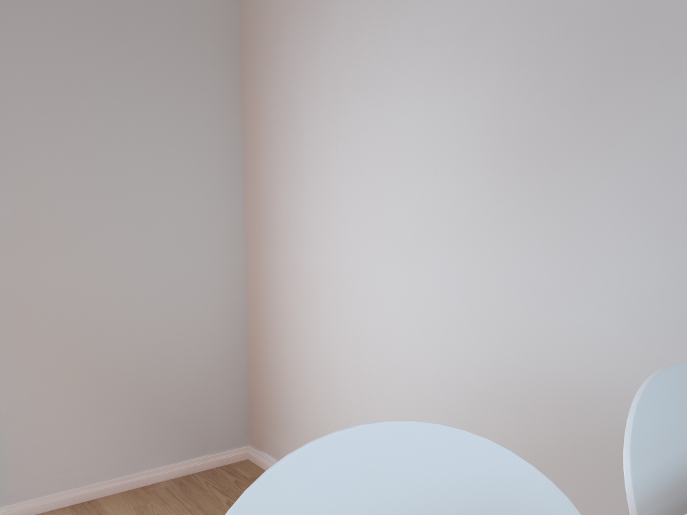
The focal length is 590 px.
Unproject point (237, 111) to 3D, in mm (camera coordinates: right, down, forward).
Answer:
(-414, -651, 2778)

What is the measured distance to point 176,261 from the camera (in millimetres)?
2624

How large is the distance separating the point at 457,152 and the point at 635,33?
0.54 m

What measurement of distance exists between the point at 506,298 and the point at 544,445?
38 centimetres

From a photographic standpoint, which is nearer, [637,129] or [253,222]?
[637,129]

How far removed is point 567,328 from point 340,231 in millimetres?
950

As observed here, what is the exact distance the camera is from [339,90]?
2.15 m

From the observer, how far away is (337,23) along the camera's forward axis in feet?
7.05

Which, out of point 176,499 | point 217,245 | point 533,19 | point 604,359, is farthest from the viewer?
point 217,245

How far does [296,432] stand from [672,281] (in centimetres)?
167

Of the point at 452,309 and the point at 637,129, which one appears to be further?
the point at 452,309

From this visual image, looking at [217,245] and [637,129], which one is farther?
[217,245]

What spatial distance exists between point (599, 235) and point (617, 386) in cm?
34

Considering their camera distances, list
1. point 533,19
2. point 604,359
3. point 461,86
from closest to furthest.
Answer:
point 604,359 → point 533,19 → point 461,86

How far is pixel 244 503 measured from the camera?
58 centimetres

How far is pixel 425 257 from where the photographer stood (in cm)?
182

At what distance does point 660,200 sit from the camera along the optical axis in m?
1.24

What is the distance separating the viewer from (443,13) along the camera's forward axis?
172cm

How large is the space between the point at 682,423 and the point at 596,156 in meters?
0.70

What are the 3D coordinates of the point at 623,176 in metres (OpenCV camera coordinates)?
(0.65, -0.16, 1.30)

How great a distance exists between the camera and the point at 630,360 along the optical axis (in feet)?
4.28

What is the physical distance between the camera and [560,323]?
1444mm

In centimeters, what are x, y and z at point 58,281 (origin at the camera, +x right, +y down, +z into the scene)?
(-105, 12, 235)
